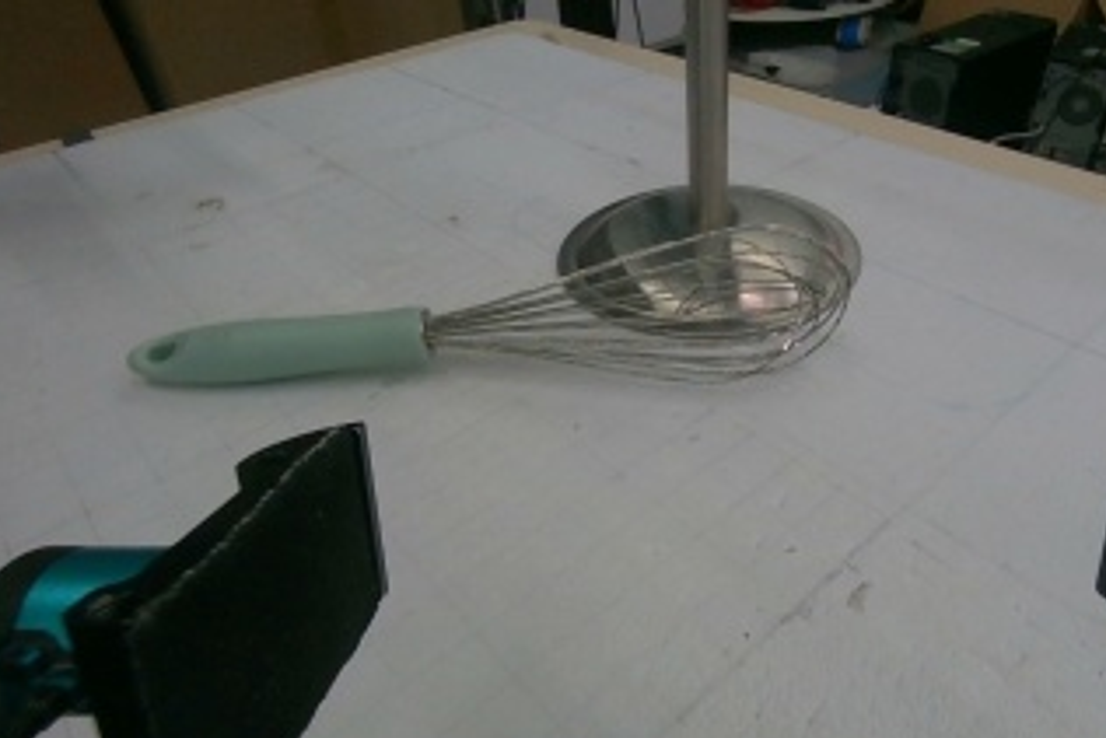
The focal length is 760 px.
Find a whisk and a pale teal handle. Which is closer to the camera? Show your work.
Whisk: pixel (712, 306), depth ≈ 33.5 cm
Pale teal handle: pixel (246, 351), depth ≈ 30.1 cm
Compare the depths: 30.1 < 33.5
Closer: pale teal handle
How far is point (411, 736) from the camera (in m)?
0.197
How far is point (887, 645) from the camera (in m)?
0.210
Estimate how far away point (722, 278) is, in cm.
34.9
